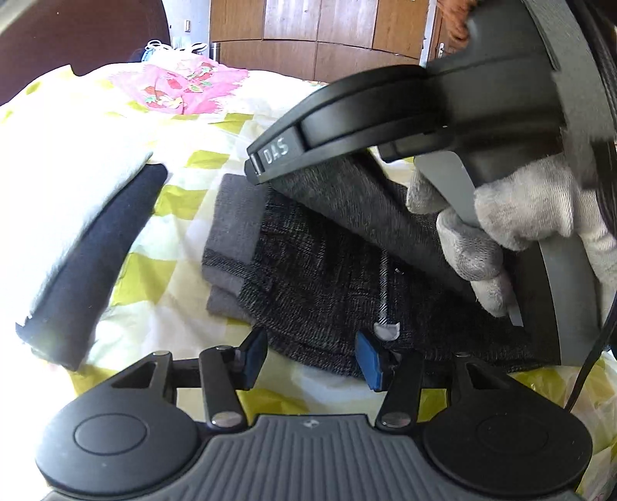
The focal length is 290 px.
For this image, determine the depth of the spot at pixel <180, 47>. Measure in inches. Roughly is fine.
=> Its depth is about 43in.
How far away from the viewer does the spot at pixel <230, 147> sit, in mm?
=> About 403mm from the camera.
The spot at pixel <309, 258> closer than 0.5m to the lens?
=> Yep
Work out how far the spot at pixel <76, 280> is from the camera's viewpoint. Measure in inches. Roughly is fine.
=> I'd say 7in.
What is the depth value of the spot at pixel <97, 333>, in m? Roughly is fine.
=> Its depth is about 0.17m.
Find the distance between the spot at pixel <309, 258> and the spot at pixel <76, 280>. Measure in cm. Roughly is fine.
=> About 19cm.
